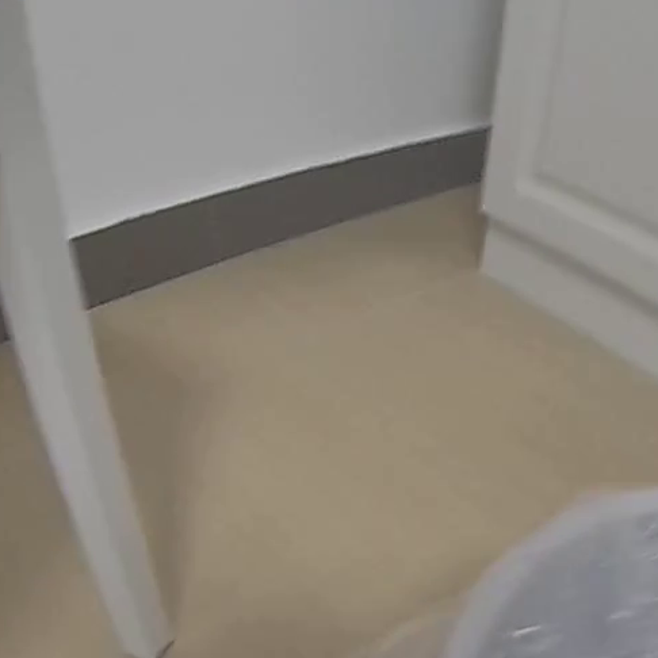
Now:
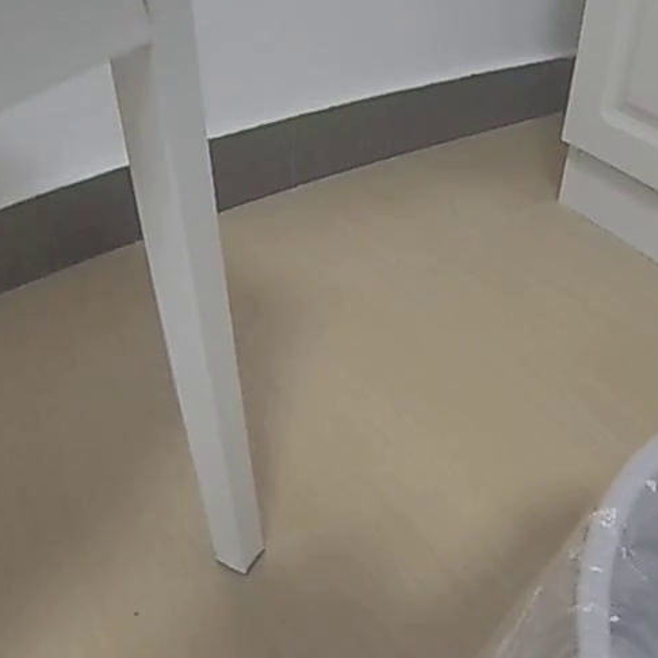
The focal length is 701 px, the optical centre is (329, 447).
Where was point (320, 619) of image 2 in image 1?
out of view
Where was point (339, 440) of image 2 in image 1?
[251, 524]
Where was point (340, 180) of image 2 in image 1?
[261, 256]
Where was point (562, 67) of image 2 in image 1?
[478, 137]
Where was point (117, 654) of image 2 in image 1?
out of view
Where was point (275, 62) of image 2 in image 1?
[192, 141]
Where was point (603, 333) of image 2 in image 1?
[521, 403]
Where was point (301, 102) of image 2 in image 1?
[219, 179]
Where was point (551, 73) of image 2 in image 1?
[467, 145]
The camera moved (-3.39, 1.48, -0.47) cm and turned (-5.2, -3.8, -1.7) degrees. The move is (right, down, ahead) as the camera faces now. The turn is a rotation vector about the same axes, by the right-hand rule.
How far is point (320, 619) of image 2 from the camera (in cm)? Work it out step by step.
In image 1: out of view, so can't triangulate
Estimated depth: about 46.2 cm
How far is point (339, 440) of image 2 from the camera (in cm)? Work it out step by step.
In image 1: (251, 524)
Lens distortion: small
Without the rotation = (251, 524) rotated by (5.2, 3.8, 1.7) degrees = (297, 458)
Disparity in x = 297 - 339 = -42 px
Pixels from centre = 297 - 329 = -32 px
Depth = (focal length * move right - pixels from centre * move ahead) / disparity = (701 * (-3.39) - (-32) * (-0.47)) / (-42) = (-2376.39 - 15.04) / (-42) = -2391.43 / (-42) = 56.9 cm
